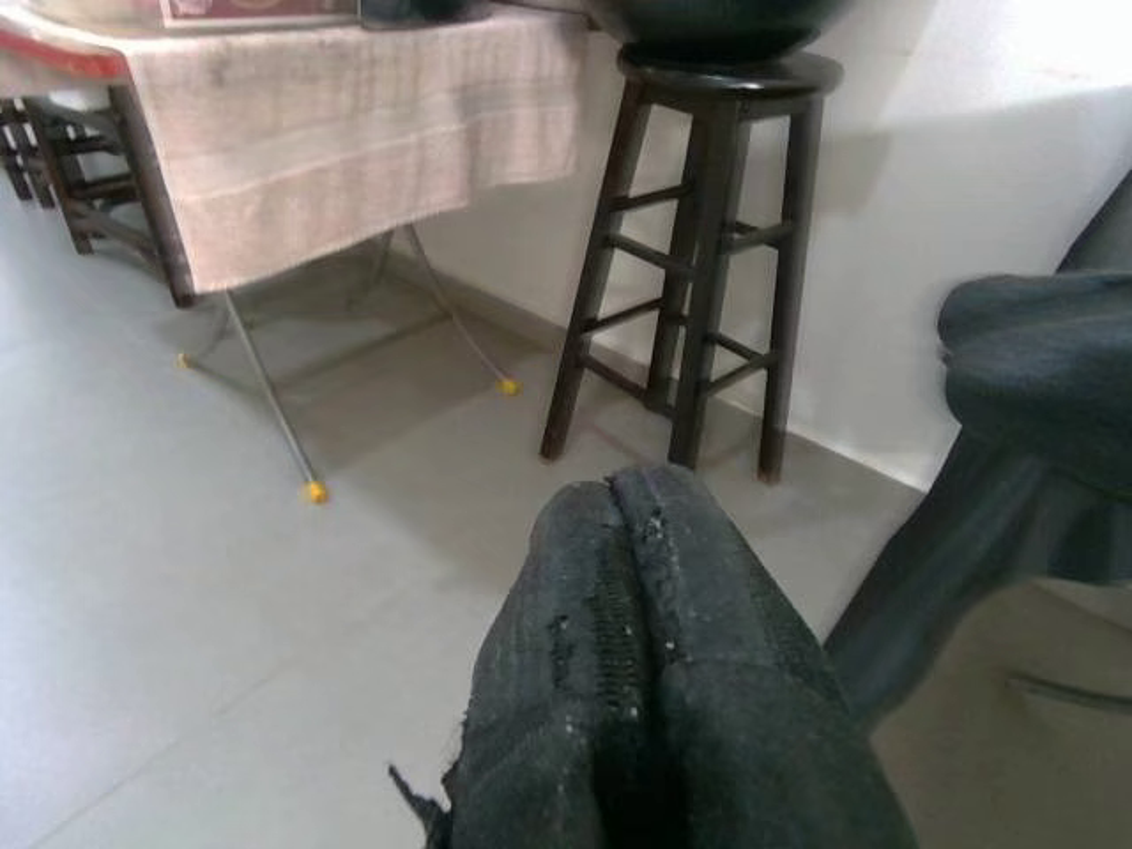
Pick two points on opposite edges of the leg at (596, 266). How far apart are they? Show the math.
Real size ~ 55.3 cm
Opposite edges: (551, 459), (640, 86)
Size in pixels = sqrt((640 - 551)**2 + (459 - 86)**2) = 383 px
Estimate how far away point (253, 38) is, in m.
0.665
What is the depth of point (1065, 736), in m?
0.826
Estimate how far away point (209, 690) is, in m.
0.836
